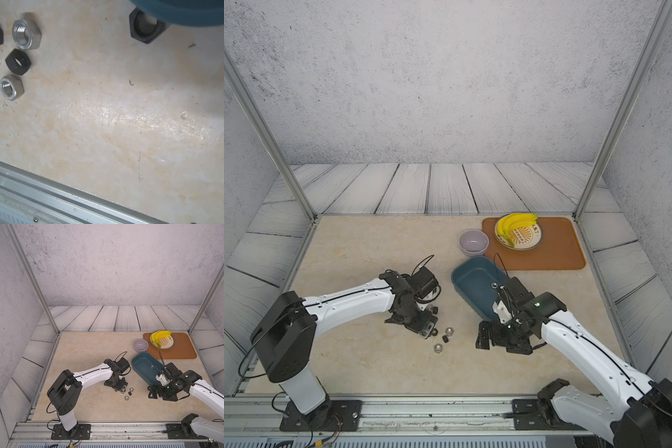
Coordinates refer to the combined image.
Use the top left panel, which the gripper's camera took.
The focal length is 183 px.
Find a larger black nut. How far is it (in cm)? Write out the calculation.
Pixel: (136, 35)
Edges: (128, 19), (158, 35)
Size in the image = √((158 - 128)² + (35 - 19)²) = 34 px
Physical size ≈ 2.4 cm
Distance from the camera = focal length × physical size / size in the image = 183 × 2.4 / 34 = 12.9 cm
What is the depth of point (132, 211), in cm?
21.9
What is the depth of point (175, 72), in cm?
14.2
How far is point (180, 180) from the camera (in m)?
0.177
